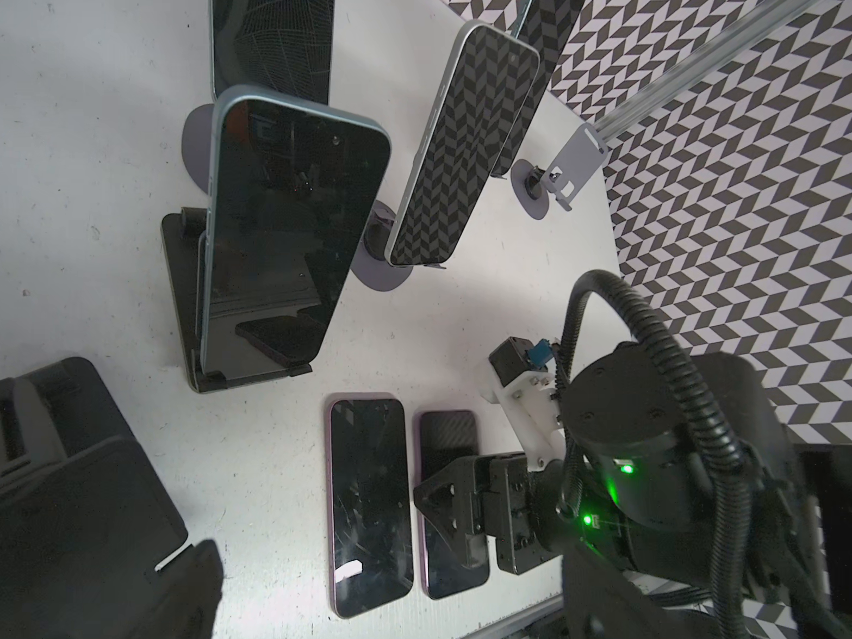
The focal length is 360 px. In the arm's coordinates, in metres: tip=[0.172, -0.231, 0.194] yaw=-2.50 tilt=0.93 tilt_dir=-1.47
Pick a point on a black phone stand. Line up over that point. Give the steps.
Black phone stand: at (180, 288)
Going straight down, the gripper lands at: (221, 506)
Error right in the image ≈ -0.043 m
Error up in the image ≈ 0.128 m
Image right, in the arm's axes = (cos(yaw), sin(yaw)) = (cos(-2.50), sin(-2.50)) = (-0.801, -0.598)
Image up, in the arm's axes = (-sin(yaw), cos(yaw)) = (0.598, -0.801)
Move = error right · image right + error up · image up = -0.043 · (-0.801, -0.598) + 0.128 · (0.598, -0.801) = (0.111, -0.077) m
Goal = tip + move = (0.172, -0.231) + (0.111, -0.077) = (0.283, -0.308) m
Length of the move = √(0.111² + (-0.077)²) = 0.135 m
Lined up already (within 0.02 m)? 0.135 ≥ 0.02, so no
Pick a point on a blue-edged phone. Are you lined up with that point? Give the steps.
Blue-edged phone: at (279, 236)
Going straight down, the gripper lands at: (221, 506)
Error right in the image ≈ -0.014 m (measured parallel to the ground, though from here the point appears right of the landing spot)
Error up in the image ≈ 0.114 m
Image right, in the arm's axes = (cos(yaw), sin(yaw)) = (cos(-2.50), sin(-2.50)) = (-0.801, -0.598)
Image up, in the arm's axes = (-sin(yaw), cos(yaw)) = (0.598, -0.801)
Move = error right · image right + error up · image up = -0.014 · (-0.801, -0.598) + 0.114 · (0.598, -0.801) = (0.079, -0.083) m
Goal = tip + move = (0.172, -0.231) + (0.079, -0.083) = (0.251, -0.314) m
Length of the move = √(0.079² + (-0.083)²) = 0.115 m
Lined up (within 0.02 m)? 0.115 ≥ 0.02, so no
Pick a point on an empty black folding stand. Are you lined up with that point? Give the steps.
Empty black folding stand: at (14, 435)
Going straight down, the gripper lands at: (221, 506)
Error right in the image ≈ -0.097 m
Error up in the image ≈ 0.035 m
Image right, in the arm's axes = (cos(yaw), sin(yaw)) = (cos(-2.50), sin(-2.50)) = (-0.801, -0.598)
Image up, in the arm's axes = (-sin(yaw), cos(yaw)) = (0.598, -0.801)
Move = error right · image right + error up · image up = -0.097 · (-0.801, -0.598) + 0.035 · (0.598, -0.801) = (0.099, 0.030) m
Goal = tip + move = (0.172, -0.231) + (0.099, 0.030) = (0.271, -0.201) m
Length of the move = √(0.099² + 0.030²) = 0.103 m
Lined up (within 0.02 m)? 0.103 ≥ 0.02, so no
